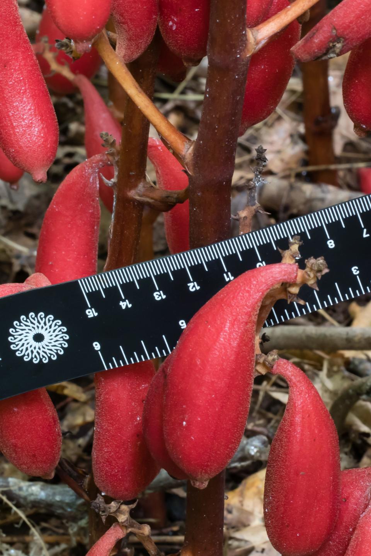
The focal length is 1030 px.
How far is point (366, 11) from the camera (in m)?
0.269
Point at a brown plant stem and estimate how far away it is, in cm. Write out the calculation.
Position in the image: (131, 168)
Opposite edges: (119, 266), (155, 38)
Span in pixels = √((155 − 119)² + (266 − 38)²) = 231 px
Real span ≈ 7.2 cm
Depth = focal length × real span ÷ span in pixels = 1030 × 7.2 ÷ 231 = 32.1 cm
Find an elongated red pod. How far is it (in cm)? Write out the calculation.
Position in the image: (216, 374)
Opposite edges: (185, 471), (250, 271)
Span in pixels = √((250 − 185)² + (471 − 271)²) = 210 px
Real span ≈ 5.6 cm
Depth = focal length × real span ÷ span in pixels = 1030 × 5.6 ÷ 210 = 27.5 cm
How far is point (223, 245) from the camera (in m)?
0.313
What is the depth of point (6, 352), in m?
0.308
